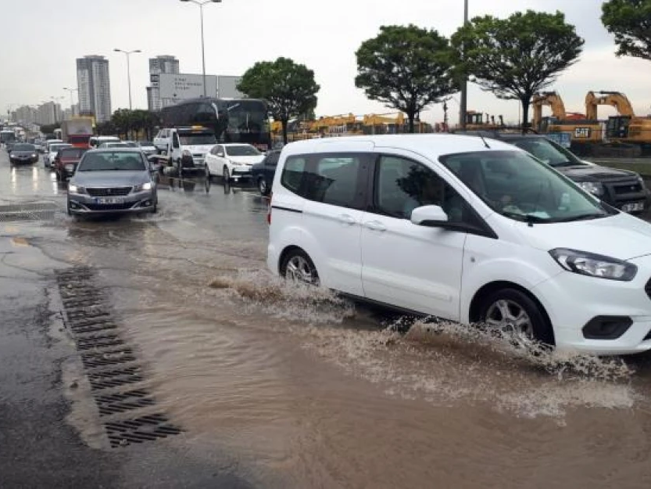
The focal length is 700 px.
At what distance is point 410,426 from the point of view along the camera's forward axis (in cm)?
430

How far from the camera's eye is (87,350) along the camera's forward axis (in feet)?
19.5

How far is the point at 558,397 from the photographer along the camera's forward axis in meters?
4.63

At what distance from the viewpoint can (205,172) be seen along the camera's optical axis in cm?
2676

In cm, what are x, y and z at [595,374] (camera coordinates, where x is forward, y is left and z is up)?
(490, -188, -90)

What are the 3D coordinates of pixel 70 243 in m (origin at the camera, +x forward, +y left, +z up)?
(11.78, 4.26, 0.01)

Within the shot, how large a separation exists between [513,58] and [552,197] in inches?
829

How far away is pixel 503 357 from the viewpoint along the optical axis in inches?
205

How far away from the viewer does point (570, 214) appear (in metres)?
5.57

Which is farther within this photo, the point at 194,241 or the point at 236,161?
the point at 236,161

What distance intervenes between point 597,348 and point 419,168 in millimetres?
2068

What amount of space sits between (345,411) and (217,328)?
2.27 meters

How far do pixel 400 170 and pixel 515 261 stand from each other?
59.8 inches

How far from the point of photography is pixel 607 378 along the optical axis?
4.89 m

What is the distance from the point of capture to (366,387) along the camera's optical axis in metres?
4.93

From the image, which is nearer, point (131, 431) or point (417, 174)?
point (131, 431)

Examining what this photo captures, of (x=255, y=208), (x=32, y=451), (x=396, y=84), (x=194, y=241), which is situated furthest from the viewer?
(x=396, y=84)

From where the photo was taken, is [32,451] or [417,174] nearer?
[32,451]

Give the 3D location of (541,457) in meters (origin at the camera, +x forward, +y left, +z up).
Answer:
(3.88, -1.19, -1.17)

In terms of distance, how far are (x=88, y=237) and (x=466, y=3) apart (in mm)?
19000

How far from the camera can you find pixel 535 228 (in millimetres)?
5130

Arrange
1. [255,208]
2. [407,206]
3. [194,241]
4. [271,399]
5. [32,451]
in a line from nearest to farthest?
1. [32,451]
2. [271,399]
3. [407,206]
4. [194,241]
5. [255,208]

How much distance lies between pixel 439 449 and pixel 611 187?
9578 mm
